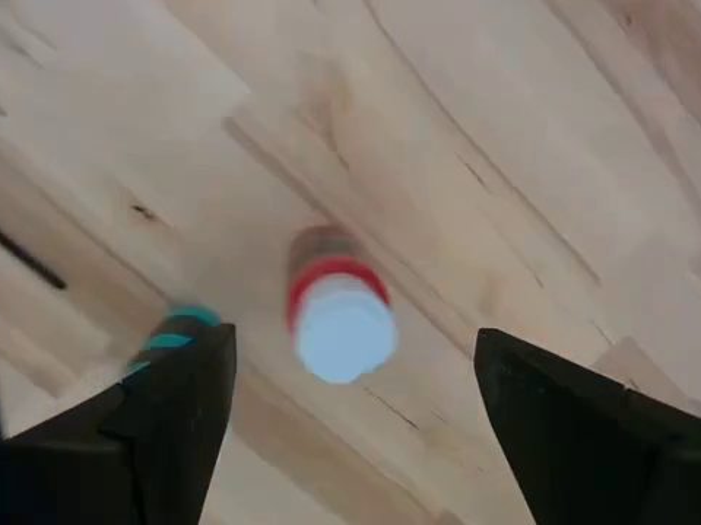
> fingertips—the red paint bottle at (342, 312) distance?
16 mm.
